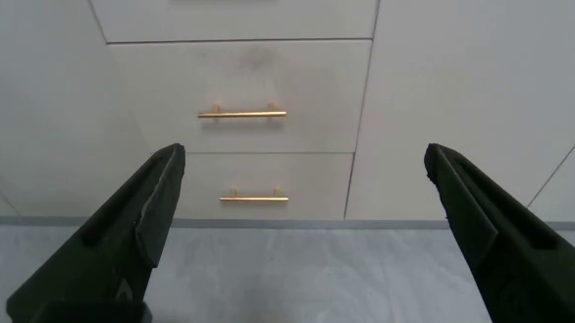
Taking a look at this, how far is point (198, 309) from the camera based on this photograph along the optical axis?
0.682 metres

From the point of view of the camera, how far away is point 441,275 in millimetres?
710

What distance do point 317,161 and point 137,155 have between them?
377 millimetres

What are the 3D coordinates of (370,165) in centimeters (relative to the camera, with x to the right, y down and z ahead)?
(17.8, 0.8, 69.4)

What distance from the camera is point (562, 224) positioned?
0.869 meters

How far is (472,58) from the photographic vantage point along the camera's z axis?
515mm

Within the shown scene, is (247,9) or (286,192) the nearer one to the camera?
(247,9)

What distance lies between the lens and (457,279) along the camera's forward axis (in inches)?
27.67

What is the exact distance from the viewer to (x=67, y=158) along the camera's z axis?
670 millimetres

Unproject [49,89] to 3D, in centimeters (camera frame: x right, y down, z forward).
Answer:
(-41.1, -12.4, 54.5)

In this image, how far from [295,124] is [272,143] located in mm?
68

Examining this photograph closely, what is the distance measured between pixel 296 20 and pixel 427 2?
0.185 m

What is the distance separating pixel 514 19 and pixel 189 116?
542 mm

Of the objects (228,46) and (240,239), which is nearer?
(228,46)

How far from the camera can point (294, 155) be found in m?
0.670

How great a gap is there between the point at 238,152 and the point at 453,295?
1.783 feet

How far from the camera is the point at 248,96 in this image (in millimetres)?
562

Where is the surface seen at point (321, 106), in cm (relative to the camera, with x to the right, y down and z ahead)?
(6.1, -9.9, 58.0)

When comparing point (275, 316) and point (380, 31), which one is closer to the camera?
point (380, 31)

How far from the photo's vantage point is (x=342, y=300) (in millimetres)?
682
